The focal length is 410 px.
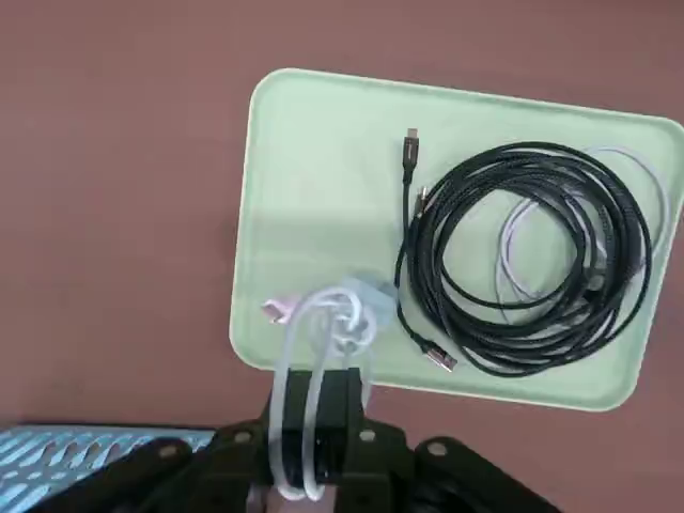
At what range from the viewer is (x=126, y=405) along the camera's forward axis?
1.315ft

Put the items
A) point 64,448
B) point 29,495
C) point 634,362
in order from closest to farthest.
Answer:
1. point 29,495
2. point 64,448
3. point 634,362

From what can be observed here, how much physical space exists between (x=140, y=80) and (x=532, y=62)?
33.6 centimetres

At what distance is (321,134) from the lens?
0.359m

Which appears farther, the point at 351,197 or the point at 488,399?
the point at 488,399

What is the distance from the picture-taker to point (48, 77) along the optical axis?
356 mm

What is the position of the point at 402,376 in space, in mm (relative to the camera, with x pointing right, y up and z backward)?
(54, -109, -390)

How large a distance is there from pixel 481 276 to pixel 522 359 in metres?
0.084

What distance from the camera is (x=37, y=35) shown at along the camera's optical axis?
35.1 centimetres

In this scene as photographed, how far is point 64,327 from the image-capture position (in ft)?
1.280

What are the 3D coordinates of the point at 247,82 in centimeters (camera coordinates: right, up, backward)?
(-8.4, 15.3, -35.4)

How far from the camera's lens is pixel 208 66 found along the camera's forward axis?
1.156 ft

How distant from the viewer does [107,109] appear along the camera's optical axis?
1.178ft

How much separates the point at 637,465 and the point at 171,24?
592mm

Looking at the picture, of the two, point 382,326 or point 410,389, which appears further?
point 410,389

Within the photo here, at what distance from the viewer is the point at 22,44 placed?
352 mm

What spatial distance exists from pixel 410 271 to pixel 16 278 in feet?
1.202

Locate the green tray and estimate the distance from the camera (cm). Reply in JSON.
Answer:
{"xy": [322, 128], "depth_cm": 35.8}
